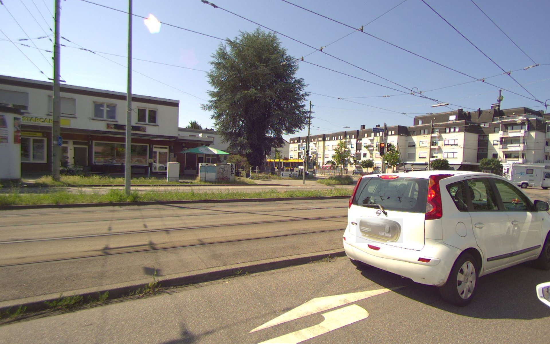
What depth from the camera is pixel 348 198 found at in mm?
4261

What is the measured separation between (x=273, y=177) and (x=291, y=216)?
65.4 ft

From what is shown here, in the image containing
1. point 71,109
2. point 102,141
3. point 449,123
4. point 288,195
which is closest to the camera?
point 288,195

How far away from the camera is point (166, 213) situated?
7.99 metres

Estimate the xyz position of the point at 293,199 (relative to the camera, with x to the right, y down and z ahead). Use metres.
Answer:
(0.72, 1.07, 12.11)

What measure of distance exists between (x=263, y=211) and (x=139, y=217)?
3573 millimetres

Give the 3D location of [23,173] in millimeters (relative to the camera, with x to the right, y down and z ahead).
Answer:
(-18306, -83, 20340)

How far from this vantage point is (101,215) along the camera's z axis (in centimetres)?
743

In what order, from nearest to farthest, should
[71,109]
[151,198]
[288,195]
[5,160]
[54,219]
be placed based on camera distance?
[54,219] → [151,198] → [288,195] → [5,160] → [71,109]

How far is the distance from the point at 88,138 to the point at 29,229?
74.5 ft

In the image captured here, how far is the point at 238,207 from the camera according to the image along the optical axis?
9579mm

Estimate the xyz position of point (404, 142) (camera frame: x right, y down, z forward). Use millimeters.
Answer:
(33111, -7867, 73505)

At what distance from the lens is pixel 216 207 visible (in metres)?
9.44

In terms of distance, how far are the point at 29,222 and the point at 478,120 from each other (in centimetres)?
7848

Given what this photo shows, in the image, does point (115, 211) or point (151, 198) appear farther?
point (151, 198)

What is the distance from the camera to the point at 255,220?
763 centimetres

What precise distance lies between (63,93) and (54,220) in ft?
67.9

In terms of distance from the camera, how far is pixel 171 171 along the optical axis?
69.8 ft

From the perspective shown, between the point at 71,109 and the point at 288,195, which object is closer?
the point at 288,195

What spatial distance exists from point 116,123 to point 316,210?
2153cm

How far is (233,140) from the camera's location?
3698 centimetres

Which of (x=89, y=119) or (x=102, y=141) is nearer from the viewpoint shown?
(x=89, y=119)

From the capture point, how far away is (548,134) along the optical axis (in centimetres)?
5776
